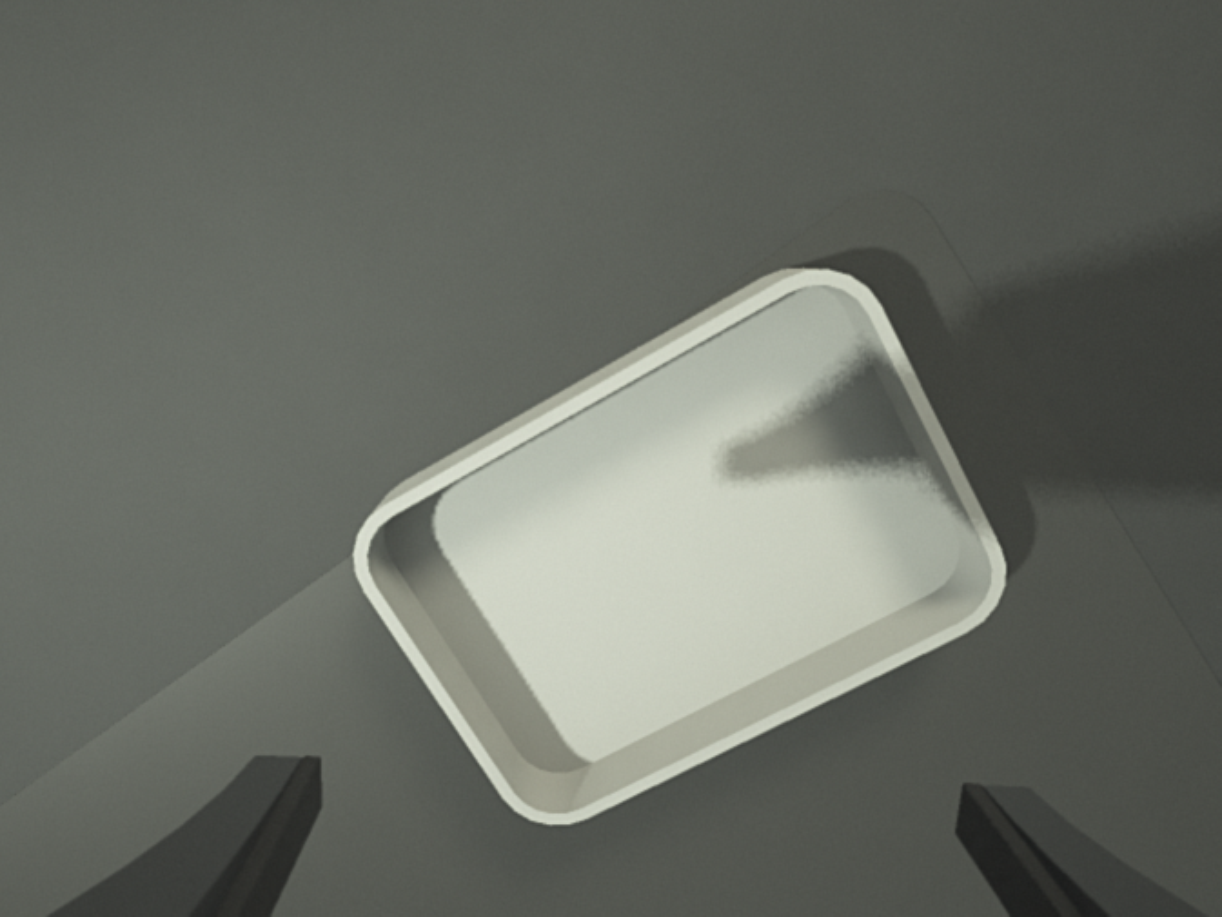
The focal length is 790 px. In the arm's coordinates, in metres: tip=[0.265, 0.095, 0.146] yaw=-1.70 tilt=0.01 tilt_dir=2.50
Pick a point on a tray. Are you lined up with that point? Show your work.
Tray: at (683, 549)
Going straight down, the gripper lands at: (614, 549)
Error right in the picture: about 0.016 m
Error up in the picture: about 0.001 m
Picture right, in the arm's axes = (cos(yaw), sin(yaw)) = (cos(-1.70), sin(-1.70)) = (-0.129, -0.992)
Picture up, in the arm's axes = (-sin(yaw), cos(yaw)) = (0.992, -0.129)
Move = error right * picture right + error up * picture up = 0.016 * (-0.129, -0.992) + 0.001 * (0.992, -0.129) = (-0.001, -0.016) m
Goal = tip + move = (0.265, 0.095) + (-0.001, -0.016) = (0.264, 0.079) m
Distance to move = sqrt((-0.001)^2 + (-0.016)^2) = 0.016 m
Lined up (within 0.02 m)? 0.016 < 0.02, so yes
